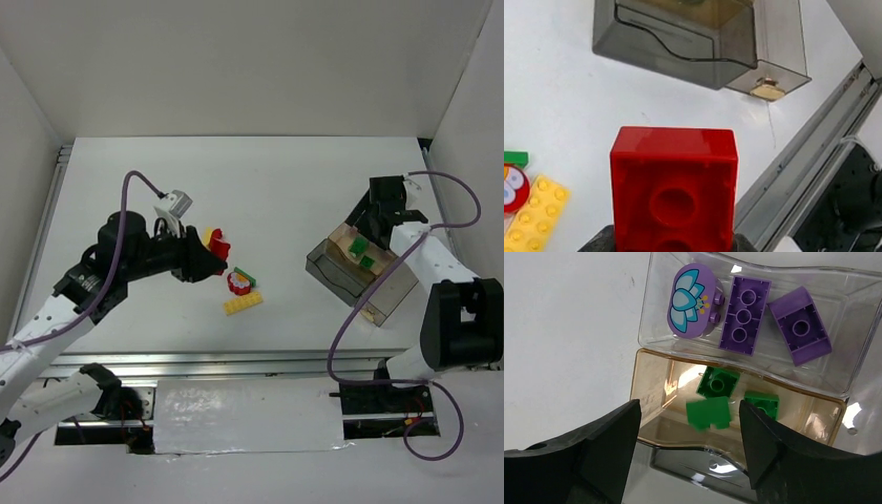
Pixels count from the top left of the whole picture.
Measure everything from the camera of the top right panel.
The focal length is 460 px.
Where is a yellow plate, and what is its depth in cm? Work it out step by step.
Location: (526, 233)
Endpoints: (510, 226), (544, 246)
Size in the image = sqrt((544 - 510)^2 + (246 - 226)^2) = 39 px
Physical size: about 3.1 cm
Distance = focal length * physical size / size in the image = 460 * 3.1 / 39 = 36.6 cm
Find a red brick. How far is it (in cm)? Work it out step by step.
Location: (673, 220)
Endpoints: (615, 234), (732, 234)
Size in the image = 732 - 615 = 117 px
Physical size: about 3.3 cm
Distance = focal length * physical size / size in the image = 460 * 3.3 / 117 = 13.0 cm
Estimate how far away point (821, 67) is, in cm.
64.7
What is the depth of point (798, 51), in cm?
53.6
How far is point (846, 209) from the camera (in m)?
0.552
